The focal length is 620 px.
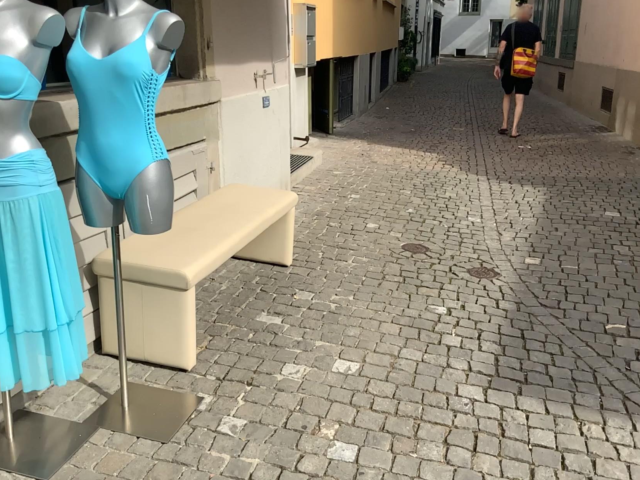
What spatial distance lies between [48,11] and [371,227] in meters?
3.17

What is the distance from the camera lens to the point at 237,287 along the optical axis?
11.5 feet

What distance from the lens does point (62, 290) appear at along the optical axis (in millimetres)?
1923

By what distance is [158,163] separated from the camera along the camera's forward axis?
2.00m

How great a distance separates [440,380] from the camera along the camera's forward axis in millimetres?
2706

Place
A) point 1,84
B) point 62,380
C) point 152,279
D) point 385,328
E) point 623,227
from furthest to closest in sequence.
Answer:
point 623,227, point 385,328, point 152,279, point 62,380, point 1,84

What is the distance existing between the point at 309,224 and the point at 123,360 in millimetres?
2289

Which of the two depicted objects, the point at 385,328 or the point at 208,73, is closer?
the point at 385,328

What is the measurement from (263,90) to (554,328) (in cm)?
243

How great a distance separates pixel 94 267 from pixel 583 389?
2.16 m

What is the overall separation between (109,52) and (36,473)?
4.51 feet

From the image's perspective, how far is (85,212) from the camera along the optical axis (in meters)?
2.25

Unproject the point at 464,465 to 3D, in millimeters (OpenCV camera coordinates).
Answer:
(509, 797, 2202)

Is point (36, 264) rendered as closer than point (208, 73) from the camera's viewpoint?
Yes

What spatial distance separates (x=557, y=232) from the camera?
4732mm

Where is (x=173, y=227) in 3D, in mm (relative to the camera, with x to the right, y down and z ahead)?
(-696, -62, 2928)

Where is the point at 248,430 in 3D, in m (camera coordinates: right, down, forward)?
(-0.27, 0.71, 2.32)

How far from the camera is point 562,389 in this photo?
8.84 ft

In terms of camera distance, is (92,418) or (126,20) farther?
(92,418)

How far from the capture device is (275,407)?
2459 mm

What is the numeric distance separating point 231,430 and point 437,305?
153 centimetres

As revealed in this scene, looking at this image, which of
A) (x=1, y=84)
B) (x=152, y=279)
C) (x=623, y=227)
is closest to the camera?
(x=1, y=84)

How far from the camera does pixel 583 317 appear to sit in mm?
3375
